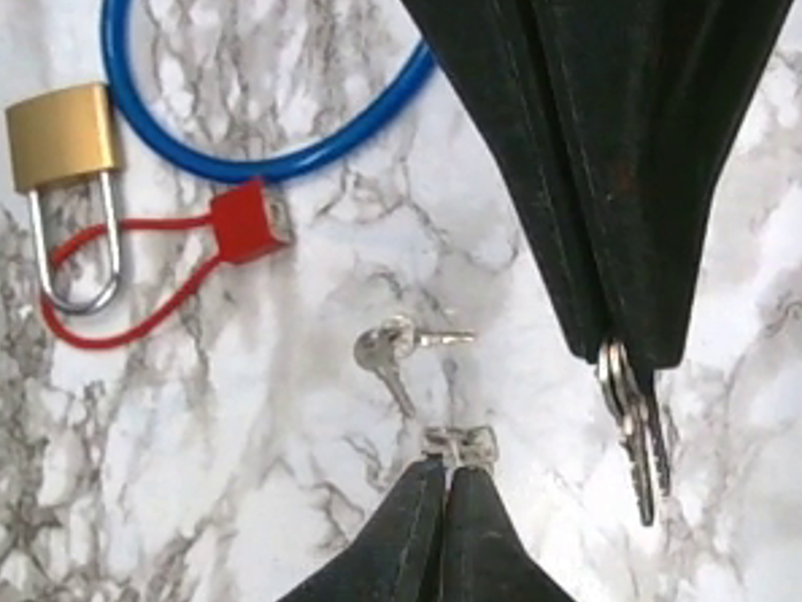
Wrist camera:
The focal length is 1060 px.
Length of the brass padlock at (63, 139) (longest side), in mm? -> Tip to tip, the brass padlock at (63, 139) measures about 110 millimetres.
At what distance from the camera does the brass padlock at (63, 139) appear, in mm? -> The z-distance from the camera to the brass padlock at (63, 139) is 525 millimetres.
